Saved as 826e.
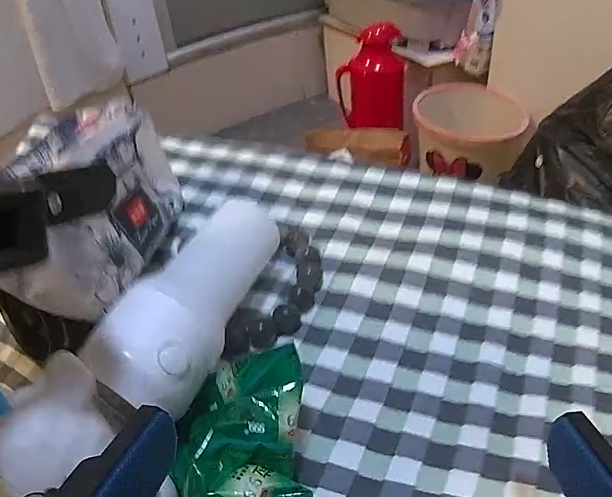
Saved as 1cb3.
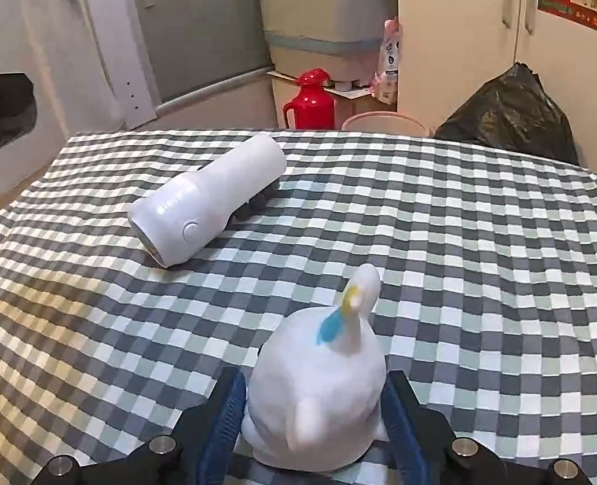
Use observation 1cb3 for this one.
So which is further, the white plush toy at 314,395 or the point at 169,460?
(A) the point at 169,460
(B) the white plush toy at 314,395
(B)

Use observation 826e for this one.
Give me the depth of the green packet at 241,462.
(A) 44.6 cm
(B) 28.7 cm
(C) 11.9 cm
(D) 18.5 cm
(C)

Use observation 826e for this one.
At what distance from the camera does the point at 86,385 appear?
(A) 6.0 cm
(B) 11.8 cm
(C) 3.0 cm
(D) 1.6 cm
(B)

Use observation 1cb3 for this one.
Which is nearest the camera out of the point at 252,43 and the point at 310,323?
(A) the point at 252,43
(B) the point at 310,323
(B)

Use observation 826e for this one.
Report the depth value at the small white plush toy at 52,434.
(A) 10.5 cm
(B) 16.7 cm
(A)

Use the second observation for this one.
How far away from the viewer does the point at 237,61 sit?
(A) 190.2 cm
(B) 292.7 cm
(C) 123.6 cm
(C)

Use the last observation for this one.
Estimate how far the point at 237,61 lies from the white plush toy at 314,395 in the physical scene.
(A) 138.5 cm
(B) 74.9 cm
(A)

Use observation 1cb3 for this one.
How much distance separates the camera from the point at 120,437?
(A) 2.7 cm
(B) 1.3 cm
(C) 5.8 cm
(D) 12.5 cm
(D)

